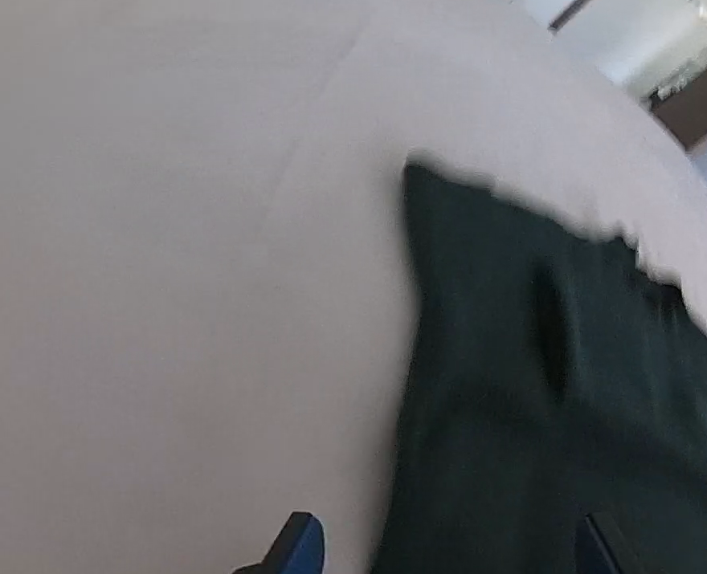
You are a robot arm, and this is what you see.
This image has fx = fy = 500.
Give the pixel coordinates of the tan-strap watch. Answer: This image doesn't seem to have a tan-strap watch in it.
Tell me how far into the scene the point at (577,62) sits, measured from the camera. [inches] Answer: 39.5 inches
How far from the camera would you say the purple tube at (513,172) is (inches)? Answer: I can't see the purple tube here.
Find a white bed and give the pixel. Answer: (125,196)
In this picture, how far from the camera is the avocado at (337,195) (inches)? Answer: I can't answer that: there isn't an avocado in the photo.
